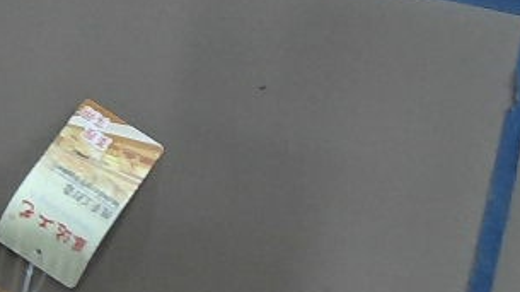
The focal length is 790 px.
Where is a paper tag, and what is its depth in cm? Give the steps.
Location: (55, 222)
Edge pixels: (30, 261), (122, 121)
Size in pixels = √((122 - 30)² + (261 - 121)²) = 168 px
True size ≈ 7.1 cm
Depth = focal length · true size / size in pixels = 790 · 7.1 / 168 = 33.4 cm
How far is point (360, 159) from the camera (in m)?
0.340
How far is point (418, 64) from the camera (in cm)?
34.2
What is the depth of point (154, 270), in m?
0.341
